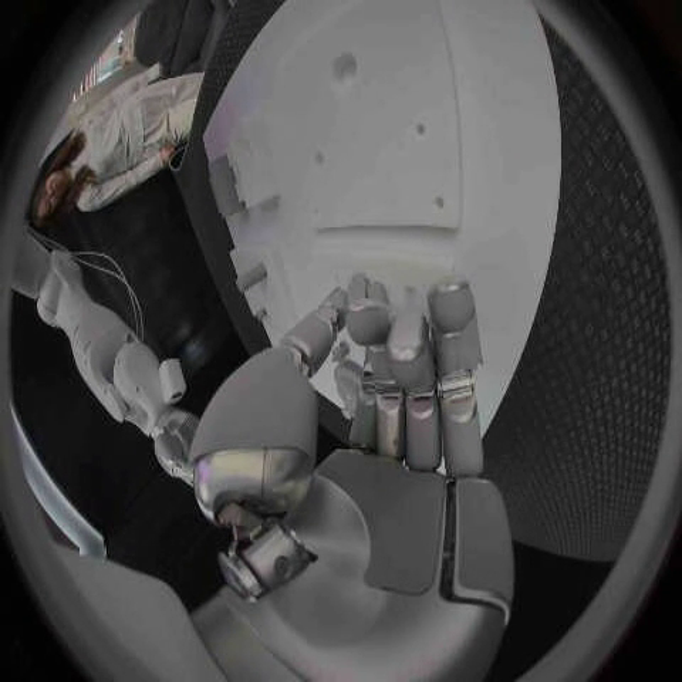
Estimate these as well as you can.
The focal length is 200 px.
[request] Find the depth of the spot at (277, 148).
[reply] Around 130 millimeters.
[request] Find the depth of the spot at (255, 188).
[reply] Around 140 millimeters.
[request] Find the depth of the spot at (354, 250).
[reply] Around 132 millimeters.
[request] Find the depth of the spot at (201, 210).
[reply] Around 329 millimeters.
[request] Find the depth of the spot at (381, 134).
[reply] Around 80 millimeters.
[request] Find the depth of the spot at (304, 260).
[reply] Around 181 millimeters.
